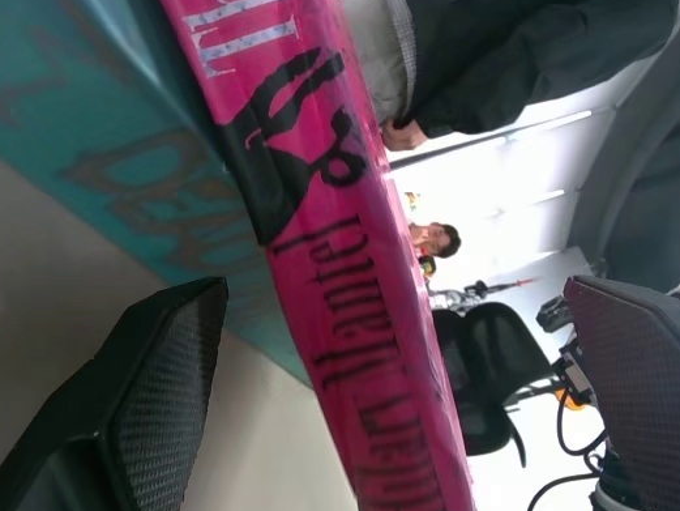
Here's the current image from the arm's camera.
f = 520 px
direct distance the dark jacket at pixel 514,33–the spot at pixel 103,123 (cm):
93
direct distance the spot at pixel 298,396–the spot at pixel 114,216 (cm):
13
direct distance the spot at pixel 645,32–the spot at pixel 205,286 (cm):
106
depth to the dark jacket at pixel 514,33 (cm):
87
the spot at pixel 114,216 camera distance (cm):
10
